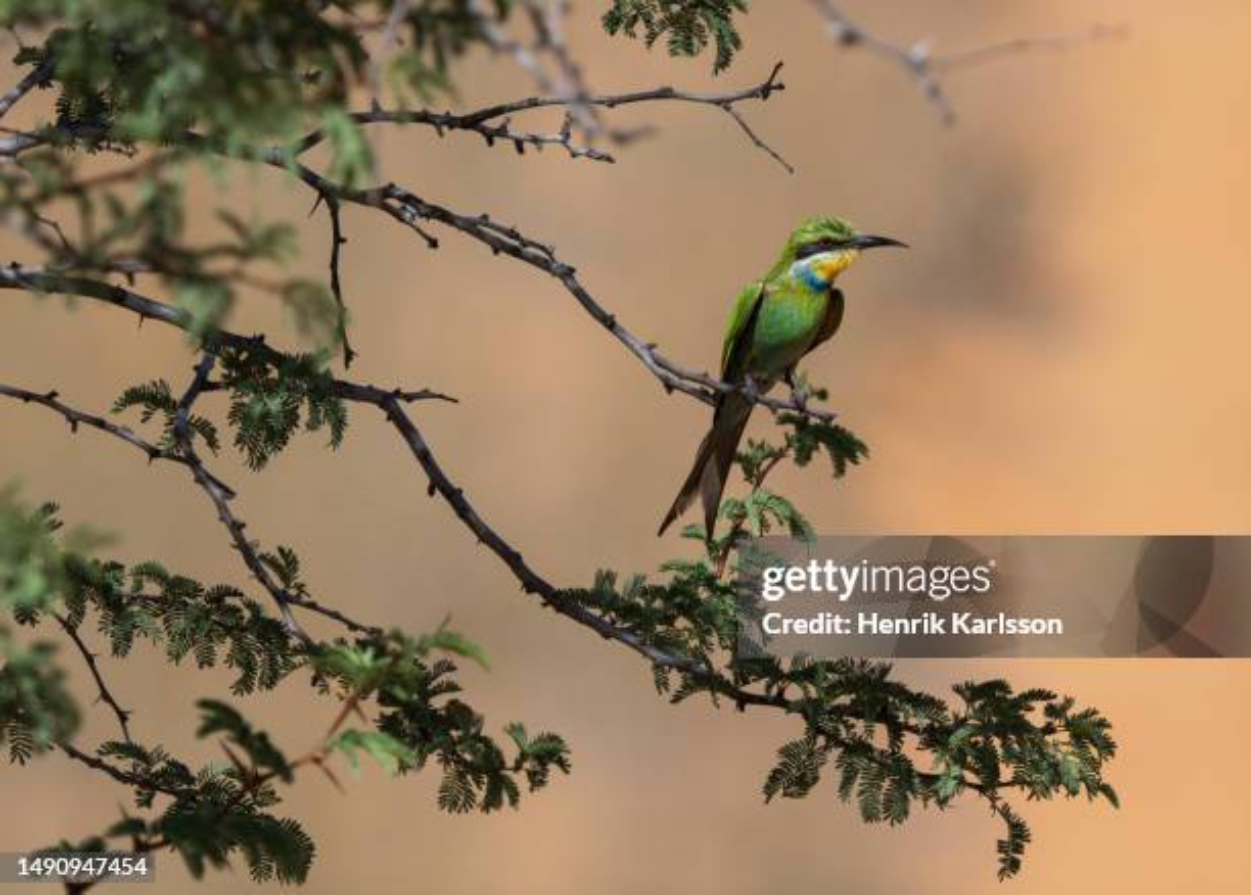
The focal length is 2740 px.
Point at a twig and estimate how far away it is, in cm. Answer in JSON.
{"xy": [565, 135], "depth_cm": 126.8}
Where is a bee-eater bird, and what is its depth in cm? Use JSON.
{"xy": [773, 344], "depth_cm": 156.2}
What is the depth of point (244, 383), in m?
1.224
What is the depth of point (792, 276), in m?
1.567
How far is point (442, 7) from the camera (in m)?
0.981
